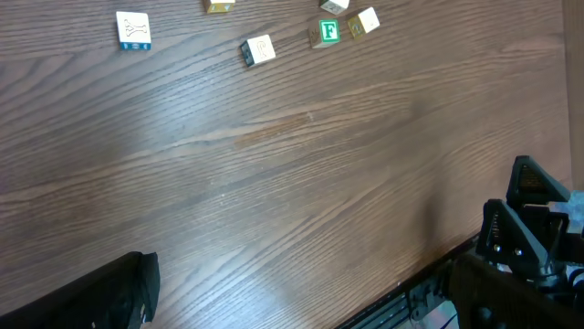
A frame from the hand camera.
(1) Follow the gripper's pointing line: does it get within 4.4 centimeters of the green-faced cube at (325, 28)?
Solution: Nope.
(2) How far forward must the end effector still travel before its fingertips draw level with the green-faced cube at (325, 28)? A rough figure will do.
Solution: The green-faced cube at (325, 28) is 15 inches ahead.
